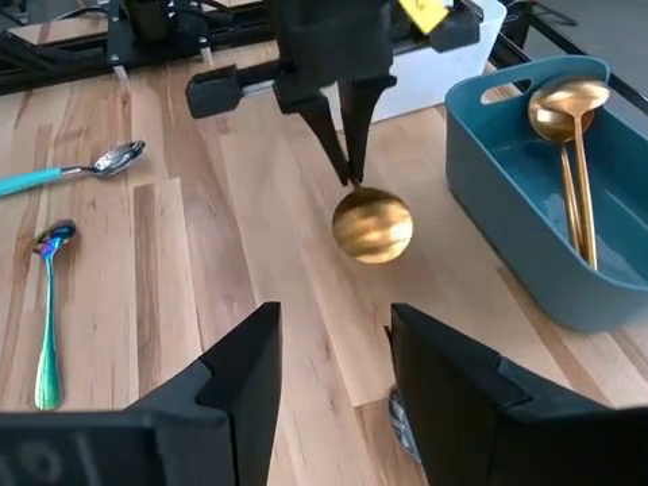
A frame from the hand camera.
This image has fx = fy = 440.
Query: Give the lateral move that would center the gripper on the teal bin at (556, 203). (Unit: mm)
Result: 200 mm to the right
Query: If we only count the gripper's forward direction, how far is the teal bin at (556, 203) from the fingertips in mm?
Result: about 251 mm
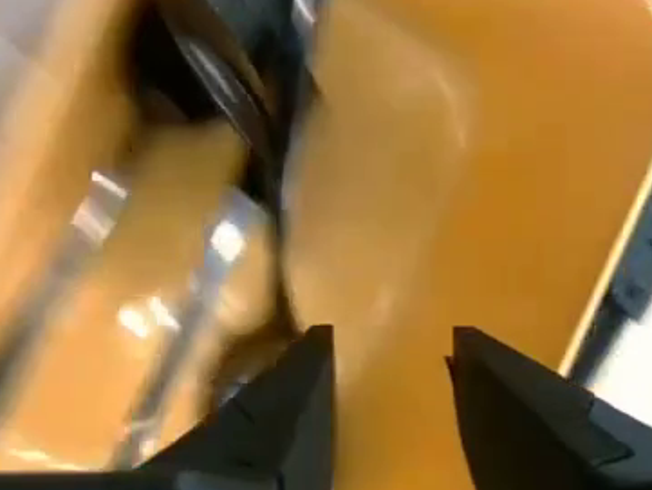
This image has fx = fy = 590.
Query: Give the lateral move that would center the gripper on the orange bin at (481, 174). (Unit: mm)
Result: 31 mm to the right
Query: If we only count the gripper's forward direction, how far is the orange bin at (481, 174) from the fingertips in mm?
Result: about 80 mm
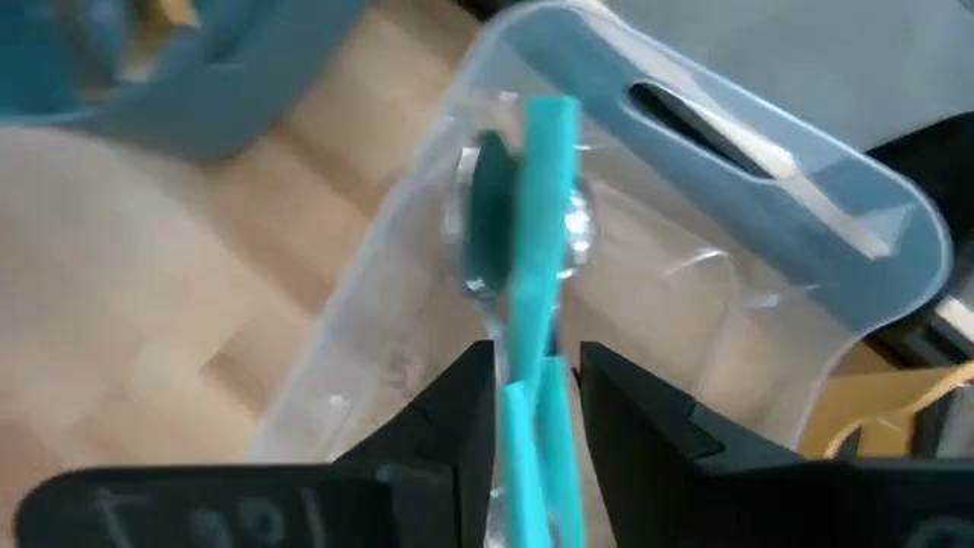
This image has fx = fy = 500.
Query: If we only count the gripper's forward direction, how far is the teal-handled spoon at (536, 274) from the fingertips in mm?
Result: about 57 mm
